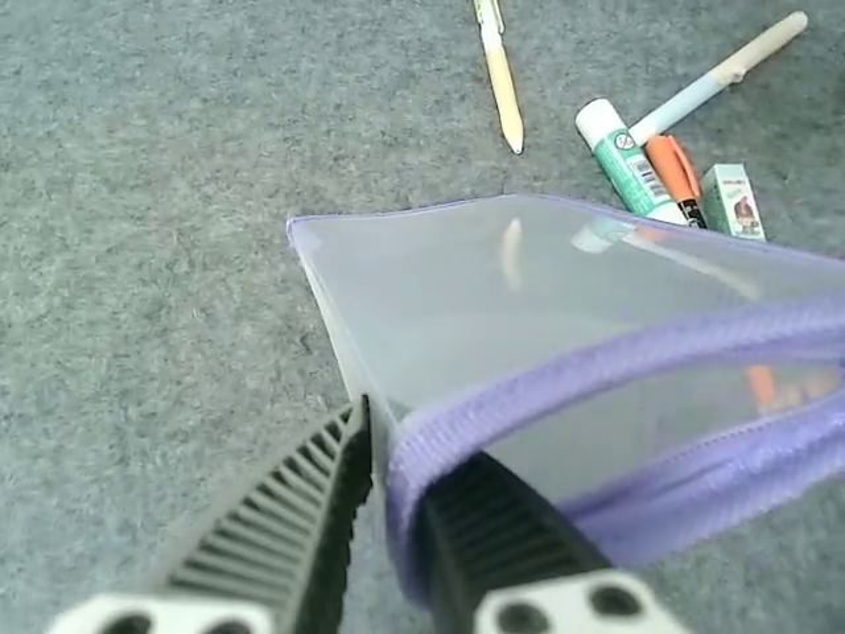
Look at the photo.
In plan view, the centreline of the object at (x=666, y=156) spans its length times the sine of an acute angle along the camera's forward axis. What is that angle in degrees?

approximately 73 deg

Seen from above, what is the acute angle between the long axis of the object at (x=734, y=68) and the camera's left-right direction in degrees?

approximately 38 deg

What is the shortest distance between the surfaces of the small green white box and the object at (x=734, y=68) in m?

approximately 0.03 m

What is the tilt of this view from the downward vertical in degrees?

approximately 22 deg

